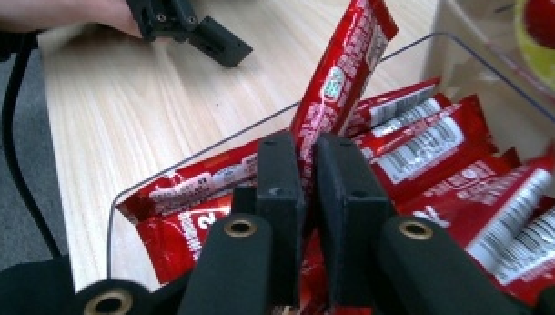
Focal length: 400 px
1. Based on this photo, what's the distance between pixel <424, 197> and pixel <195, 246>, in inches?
about 3.4 in
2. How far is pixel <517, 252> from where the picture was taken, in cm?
about 12.1 cm
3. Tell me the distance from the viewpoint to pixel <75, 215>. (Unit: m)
about 0.230 m
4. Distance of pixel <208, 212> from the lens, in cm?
about 15.8 cm
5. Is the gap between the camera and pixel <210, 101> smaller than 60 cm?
yes
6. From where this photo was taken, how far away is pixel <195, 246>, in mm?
about 154 mm
